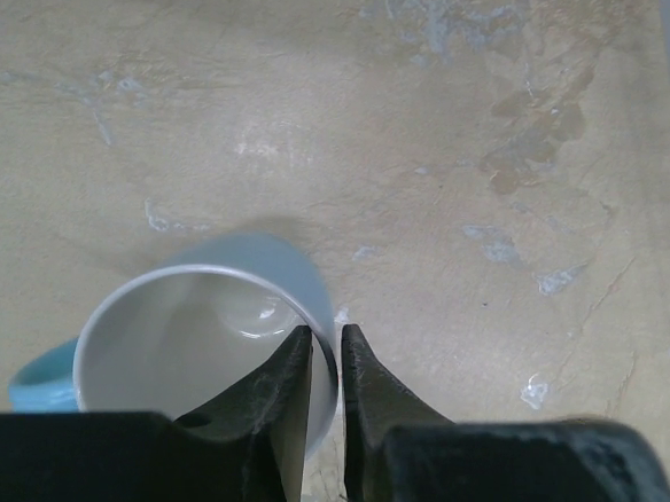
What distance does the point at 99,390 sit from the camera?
15.3 cm

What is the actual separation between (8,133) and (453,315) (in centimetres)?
24.6

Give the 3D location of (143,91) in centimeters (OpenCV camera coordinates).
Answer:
(-9.3, -7.8, 22.0)

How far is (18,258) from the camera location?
0.786ft

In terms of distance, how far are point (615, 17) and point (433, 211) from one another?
0.127 m

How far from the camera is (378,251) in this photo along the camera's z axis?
9.31 inches

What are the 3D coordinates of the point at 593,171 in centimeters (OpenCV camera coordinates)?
(13.5, -4.1, 22.6)

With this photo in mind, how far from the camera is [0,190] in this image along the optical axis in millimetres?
232

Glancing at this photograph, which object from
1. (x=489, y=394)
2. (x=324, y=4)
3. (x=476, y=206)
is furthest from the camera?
(x=489, y=394)

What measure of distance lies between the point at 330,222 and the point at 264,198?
3.6 cm

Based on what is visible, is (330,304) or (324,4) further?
(330,304)

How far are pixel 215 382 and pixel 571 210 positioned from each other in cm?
19.8

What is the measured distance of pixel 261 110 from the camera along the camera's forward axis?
0.222 metres

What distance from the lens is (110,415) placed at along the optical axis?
0.034 meters

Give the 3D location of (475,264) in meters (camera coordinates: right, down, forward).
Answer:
(0.076, 0.007, 0.238)

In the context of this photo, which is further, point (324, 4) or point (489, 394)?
point (489, 394)

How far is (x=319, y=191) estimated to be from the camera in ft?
0.754

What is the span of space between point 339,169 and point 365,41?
0.061 metres

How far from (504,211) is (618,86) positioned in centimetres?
8.2

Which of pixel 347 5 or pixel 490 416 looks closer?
pixel 347 5

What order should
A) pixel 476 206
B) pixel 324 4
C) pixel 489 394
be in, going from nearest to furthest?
1. pixel 324 4
2. pixel 476 206
3. pixel 489 394

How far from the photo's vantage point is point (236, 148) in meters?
0.226

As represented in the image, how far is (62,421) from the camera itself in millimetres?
34
